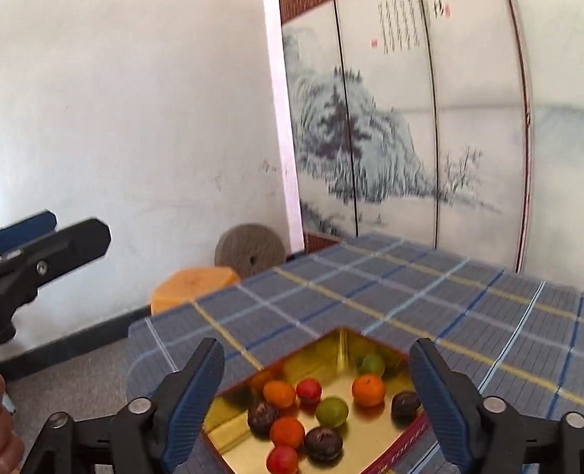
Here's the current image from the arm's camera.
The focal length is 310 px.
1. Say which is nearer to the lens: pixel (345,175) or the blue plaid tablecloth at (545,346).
The blue plaid tablecloth at (545,346).
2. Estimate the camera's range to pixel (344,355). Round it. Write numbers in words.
Sixteen inches.
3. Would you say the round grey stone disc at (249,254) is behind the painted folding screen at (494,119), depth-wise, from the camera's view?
Yes.
